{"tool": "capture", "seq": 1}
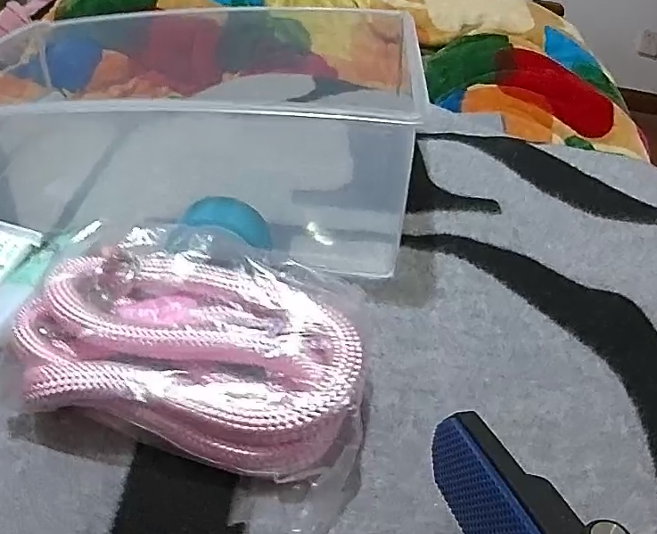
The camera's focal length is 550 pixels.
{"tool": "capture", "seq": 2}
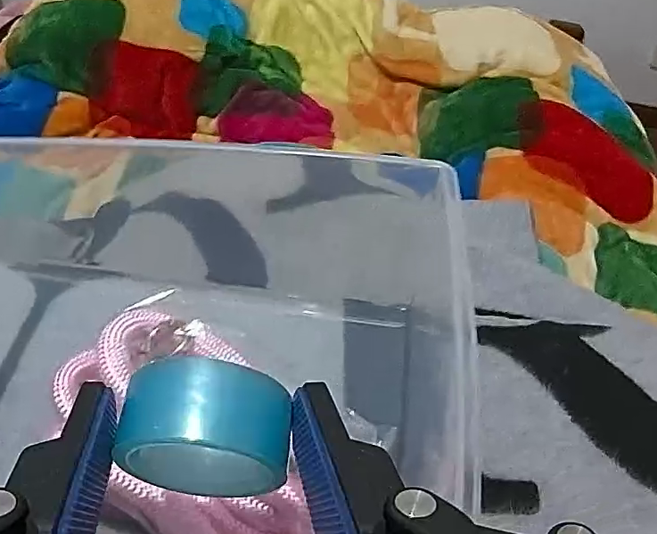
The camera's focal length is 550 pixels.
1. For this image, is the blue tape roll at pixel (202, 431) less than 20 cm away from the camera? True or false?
True
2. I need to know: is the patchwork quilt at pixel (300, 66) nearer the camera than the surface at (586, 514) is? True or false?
False
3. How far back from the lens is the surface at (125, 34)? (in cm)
Roughly 58.4 cm from the viewpoint.
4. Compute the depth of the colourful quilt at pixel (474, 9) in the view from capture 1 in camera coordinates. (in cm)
75.5 cm or so.
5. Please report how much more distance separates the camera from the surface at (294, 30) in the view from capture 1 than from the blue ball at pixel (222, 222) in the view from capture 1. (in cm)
Roughly 11.1 cm.
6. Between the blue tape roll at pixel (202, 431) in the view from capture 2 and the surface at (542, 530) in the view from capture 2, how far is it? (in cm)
About 13.6 cm apart.
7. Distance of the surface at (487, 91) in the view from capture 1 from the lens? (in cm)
The surface at (487, 91) in the view from capture 1 sits about 60.2 cm away.
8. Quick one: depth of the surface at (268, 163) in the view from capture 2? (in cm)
I'd estimate 20.7 cm.
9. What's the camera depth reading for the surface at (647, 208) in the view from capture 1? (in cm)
About 26.6 cm.
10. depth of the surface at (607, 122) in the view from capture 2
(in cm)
The camera is 60.2 cm from the surface at (607, 122) in the view from capture 2.
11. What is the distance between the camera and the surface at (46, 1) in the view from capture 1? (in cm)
Looks like 92.4 cm.
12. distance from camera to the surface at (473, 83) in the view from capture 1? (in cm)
Approximately 64.6 cm.
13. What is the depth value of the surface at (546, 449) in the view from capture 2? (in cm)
I'd estimate 19.1 cm.
